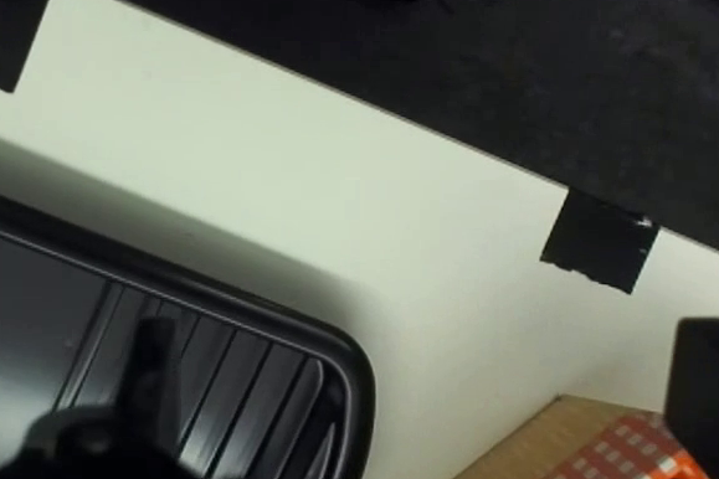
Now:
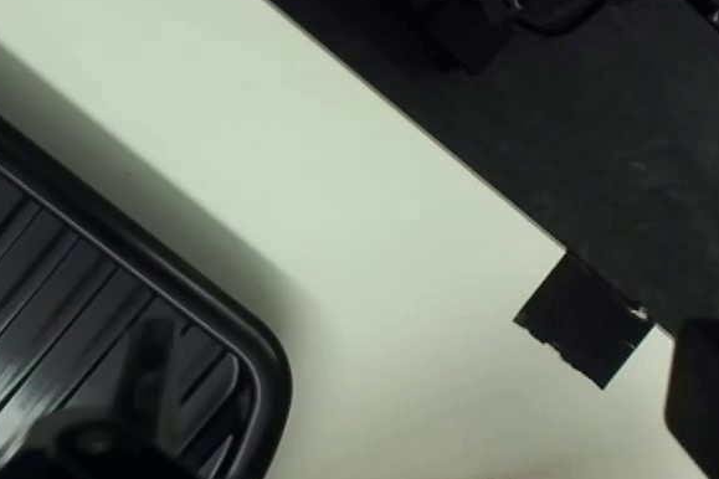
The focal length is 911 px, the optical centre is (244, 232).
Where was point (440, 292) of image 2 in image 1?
[471, 254]
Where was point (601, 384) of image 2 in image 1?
[627, 290]
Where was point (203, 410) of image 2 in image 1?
[300, 409]
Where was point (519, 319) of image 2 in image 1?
[544, 257]
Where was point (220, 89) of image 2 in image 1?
[243, 144]
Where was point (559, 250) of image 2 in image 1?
[562, 190]
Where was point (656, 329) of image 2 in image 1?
[662, 231]
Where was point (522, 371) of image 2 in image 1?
[558, 300]
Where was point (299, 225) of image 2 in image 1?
[339, 234]
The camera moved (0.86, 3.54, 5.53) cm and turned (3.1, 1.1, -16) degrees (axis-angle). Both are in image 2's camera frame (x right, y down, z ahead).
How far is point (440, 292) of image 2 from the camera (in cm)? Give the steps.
In image 1: (471, 254)
Lens distortion: small
With the camera's turn undone = (471, 254) rotated by (-3.1, -1.1, 16) degrees = (432, 362)
Disparity in y = 362 - 292 = 70 px
Pixels from centre = 362 - 232 = 130 px
Depth = (focal length · move down - pixels from centre · move ahead) / disparity = (911 · 3.54 - 130 · 5.53) / 70 = (3224.94 - 718.9) / 70 = 2506.04 / 70 = 35.8 cm
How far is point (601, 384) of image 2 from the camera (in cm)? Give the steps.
In image 1: (627, 290)
Lens distortion: small
With the camera's turn undone = (627, 290) rotated by (-3.1, -1.1, 16) degrees = (572, 440)
Disparity in y = 440 - 384 = 56 px
Pixels from centre = 440 - 232 = 208 px
Depth = (focal length · move down - pixels from centre · move ahead) / disparity = (911 · 3.54 - 208 · 5.53) / 56 = (3224.94 - 1150.24) / 56 = 2074.7 / 56 = 37.0 cm
